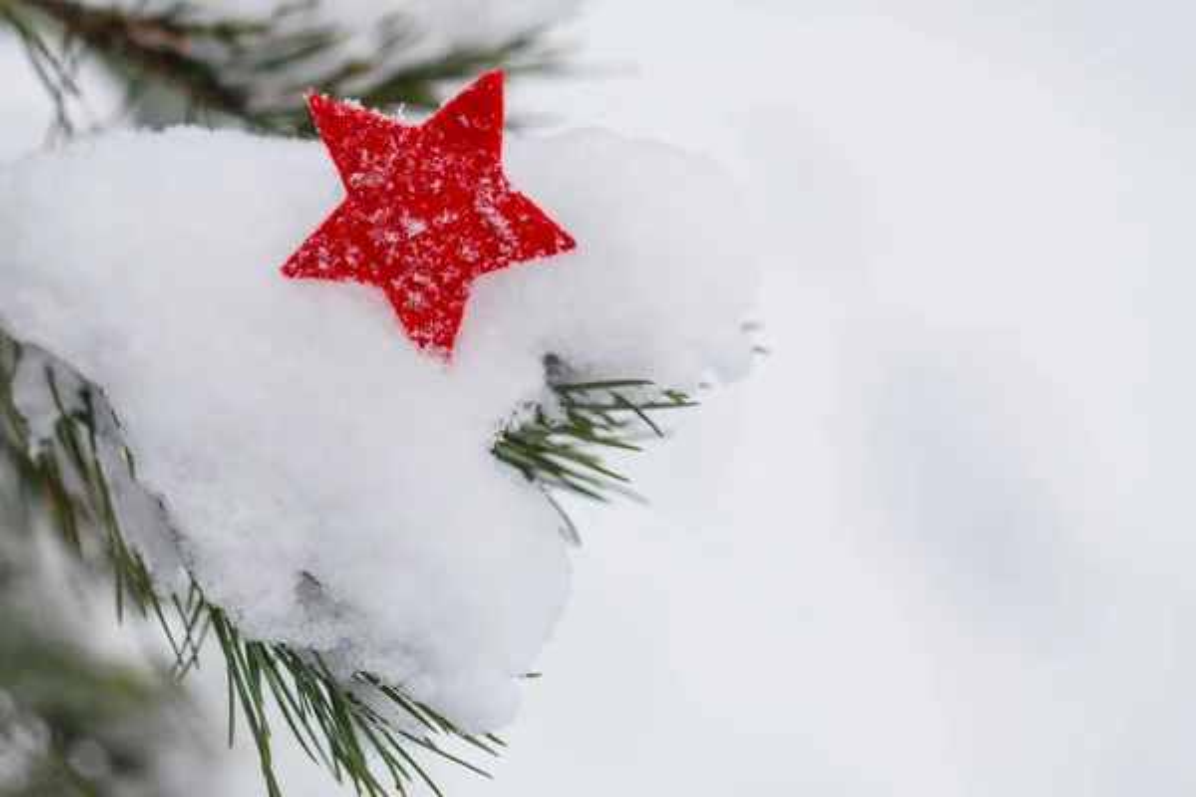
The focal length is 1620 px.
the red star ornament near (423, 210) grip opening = 0.04 m
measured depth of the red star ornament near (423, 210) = 0.27 m
